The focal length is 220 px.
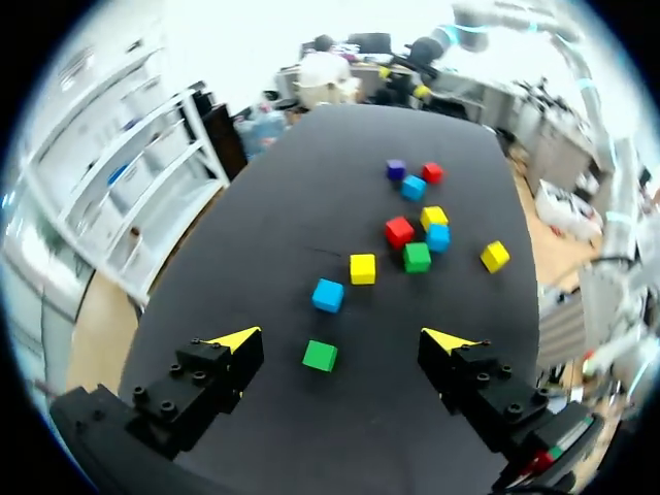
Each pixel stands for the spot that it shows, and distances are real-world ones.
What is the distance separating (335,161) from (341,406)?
47.7 cm

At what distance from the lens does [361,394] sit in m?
0.220

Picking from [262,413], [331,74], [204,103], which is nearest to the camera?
[262,413]

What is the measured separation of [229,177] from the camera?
171.9 cm

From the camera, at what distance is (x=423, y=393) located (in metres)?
0.209

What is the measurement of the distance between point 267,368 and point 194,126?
166.5cm

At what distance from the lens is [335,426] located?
0.651ft

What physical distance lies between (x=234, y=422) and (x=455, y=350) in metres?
0.300

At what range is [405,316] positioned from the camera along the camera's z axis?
10.57 inches

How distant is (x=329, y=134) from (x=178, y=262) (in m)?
0.513

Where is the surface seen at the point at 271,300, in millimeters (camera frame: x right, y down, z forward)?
(-99, 70, 301)

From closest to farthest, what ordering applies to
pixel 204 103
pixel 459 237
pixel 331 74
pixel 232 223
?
pixel 459 237
pixel 232 223
pixel 204 103
pixel 331 74

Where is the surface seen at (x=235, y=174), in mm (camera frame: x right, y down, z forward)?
(-977, -731, 1781)

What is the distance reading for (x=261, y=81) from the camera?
1.925 meters

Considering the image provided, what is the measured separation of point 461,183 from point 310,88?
6.066 ft

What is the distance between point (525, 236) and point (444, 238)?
0.210 meters

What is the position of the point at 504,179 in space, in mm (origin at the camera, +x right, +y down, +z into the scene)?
(411, -181, 402)

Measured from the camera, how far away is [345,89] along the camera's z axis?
1692 mm

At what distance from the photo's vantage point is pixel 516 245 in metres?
0.301

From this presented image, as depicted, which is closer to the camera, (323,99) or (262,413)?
(262,413)

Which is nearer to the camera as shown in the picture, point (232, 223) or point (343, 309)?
point (343, 309)

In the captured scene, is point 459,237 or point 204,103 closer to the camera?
point 459,237

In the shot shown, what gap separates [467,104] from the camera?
1.974m
